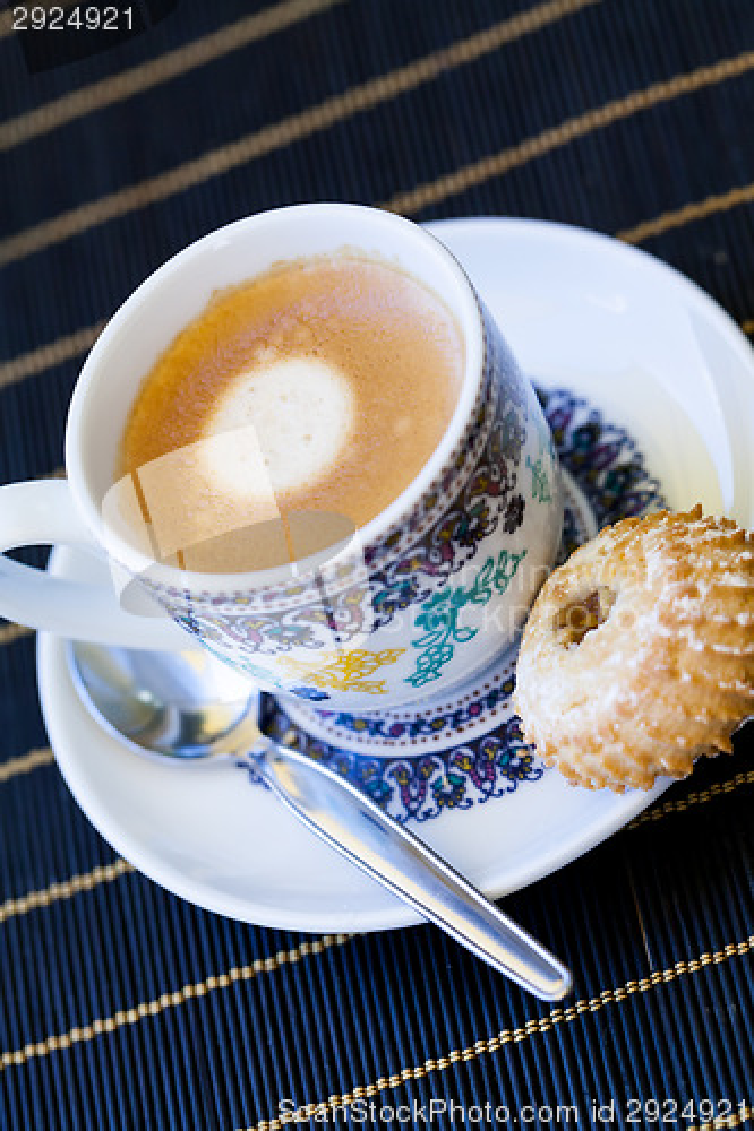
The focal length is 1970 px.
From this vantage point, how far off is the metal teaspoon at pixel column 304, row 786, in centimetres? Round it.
approx. 39 centimetres
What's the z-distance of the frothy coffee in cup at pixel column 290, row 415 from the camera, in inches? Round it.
approx. 15 inches
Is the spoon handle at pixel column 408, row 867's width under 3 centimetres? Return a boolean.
true
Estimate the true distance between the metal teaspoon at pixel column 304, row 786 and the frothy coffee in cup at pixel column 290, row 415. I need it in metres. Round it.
approx. 0.07 metres
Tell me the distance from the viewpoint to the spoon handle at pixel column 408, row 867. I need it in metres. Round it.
approx. 0.37 metres
